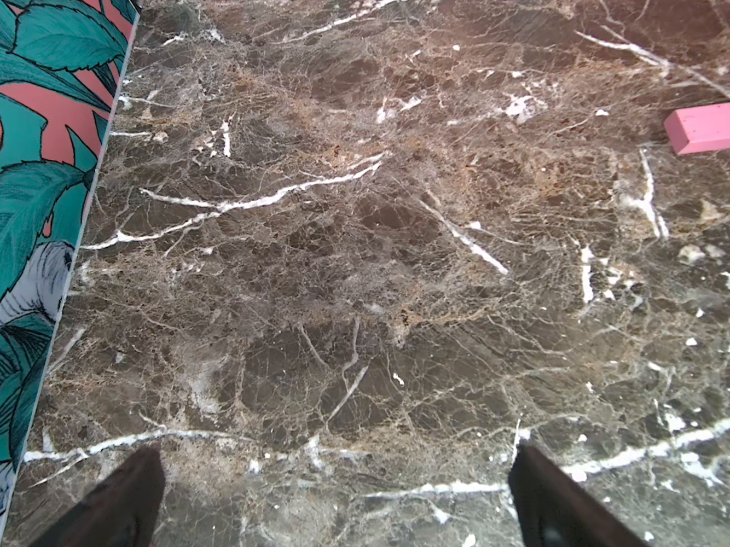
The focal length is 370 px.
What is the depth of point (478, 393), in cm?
24.8
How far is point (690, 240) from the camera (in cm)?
26.0
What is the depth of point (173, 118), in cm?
37.4
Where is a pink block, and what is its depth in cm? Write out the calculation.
Location: (713, 127)
Opposite edges: (719, 104), (725, 148)
Span in pixels = √((725 - 719)² + (148 - 104)²) = 44 px
Physical span ≈ 3.2 cm
Depth = focal length × physical span / span in pixels = 370 × 3.2 / 44 = 26.9 cm
